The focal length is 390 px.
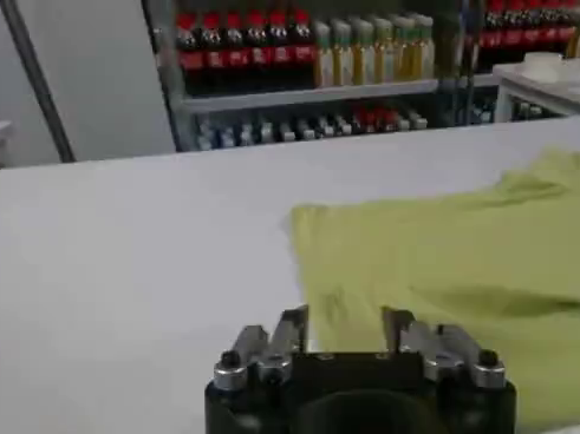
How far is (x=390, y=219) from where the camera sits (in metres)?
0.425

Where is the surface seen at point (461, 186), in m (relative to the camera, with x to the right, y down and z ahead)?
(0.221, -0.039, 0.485)

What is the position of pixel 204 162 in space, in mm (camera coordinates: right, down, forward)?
(-133, -87, 635)

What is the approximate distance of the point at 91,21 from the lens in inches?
66.23

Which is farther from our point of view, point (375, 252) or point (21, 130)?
point (21, 130)

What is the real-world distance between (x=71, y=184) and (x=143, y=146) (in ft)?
4.704

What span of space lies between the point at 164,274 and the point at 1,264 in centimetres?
18.1

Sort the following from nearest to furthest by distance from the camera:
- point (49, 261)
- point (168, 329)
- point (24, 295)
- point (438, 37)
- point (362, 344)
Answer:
1. point (362, 344)
2. point (168, 329)
3. point (24, 295)
4. point (49, 261)
5. point (438, 37)

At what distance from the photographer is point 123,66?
176.7cm

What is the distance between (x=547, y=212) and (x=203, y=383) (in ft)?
1.277

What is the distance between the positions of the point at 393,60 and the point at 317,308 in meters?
1.215

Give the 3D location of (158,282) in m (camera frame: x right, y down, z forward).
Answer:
(-0.121, 0.061, 0.372)

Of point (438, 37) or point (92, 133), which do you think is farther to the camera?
point (92, 133)

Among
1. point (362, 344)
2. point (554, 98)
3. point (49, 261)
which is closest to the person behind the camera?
point (362, 344)

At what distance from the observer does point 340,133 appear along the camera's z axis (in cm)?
141.9

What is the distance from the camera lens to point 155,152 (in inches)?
77.45

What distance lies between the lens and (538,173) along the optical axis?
0.486 m

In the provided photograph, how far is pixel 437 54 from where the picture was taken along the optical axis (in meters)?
1.326

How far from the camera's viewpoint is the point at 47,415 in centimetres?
26.0

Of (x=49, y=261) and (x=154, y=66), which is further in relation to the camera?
(x=154, y=66)

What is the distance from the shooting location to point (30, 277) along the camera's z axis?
1.305 ft

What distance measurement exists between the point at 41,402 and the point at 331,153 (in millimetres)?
480

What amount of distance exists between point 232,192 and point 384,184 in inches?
7.98
